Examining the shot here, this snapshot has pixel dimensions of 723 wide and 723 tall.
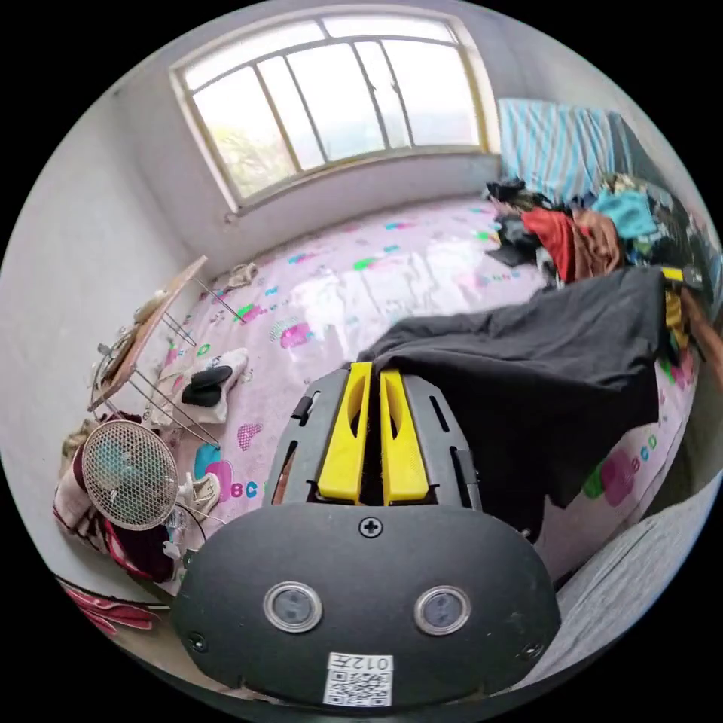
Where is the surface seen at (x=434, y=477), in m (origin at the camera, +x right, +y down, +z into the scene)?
(0.024, 0.037, 0.064)

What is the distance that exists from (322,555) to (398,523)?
0.022 metres

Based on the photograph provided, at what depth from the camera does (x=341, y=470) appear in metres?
0.067

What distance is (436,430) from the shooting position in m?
0.080

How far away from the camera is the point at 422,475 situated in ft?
0.214

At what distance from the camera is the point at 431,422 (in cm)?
8.3

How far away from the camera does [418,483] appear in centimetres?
6.3

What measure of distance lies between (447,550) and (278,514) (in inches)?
1.86

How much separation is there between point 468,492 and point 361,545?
0.039 meters

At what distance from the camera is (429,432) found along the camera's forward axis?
0.260 ft

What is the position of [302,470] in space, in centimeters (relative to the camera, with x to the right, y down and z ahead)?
(-2.1, 3.5, 6.6)

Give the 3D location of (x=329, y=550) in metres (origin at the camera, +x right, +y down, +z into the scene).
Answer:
(-0.009, 0.047, 0.042)

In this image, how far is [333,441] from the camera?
0.251 feet

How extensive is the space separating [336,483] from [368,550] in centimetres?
2.5

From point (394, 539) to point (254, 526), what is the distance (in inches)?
1.52

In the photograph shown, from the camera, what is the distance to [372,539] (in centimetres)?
4.4

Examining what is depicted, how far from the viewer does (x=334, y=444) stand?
7.5cm
